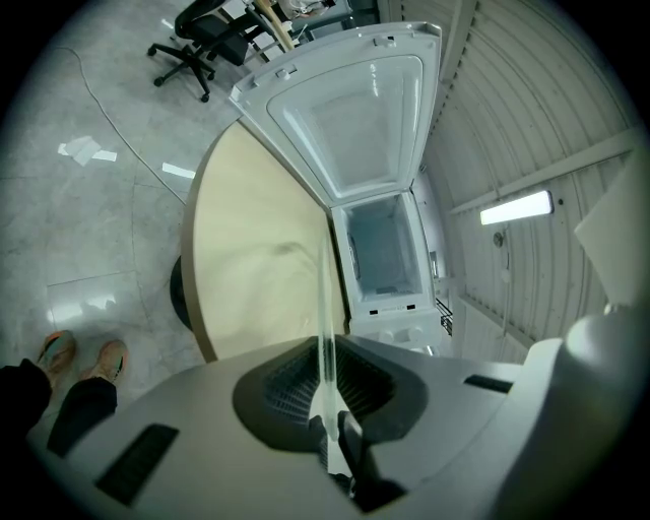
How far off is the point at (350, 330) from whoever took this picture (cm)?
39.5
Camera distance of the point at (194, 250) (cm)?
9.6
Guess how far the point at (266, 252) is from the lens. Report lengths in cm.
17.6
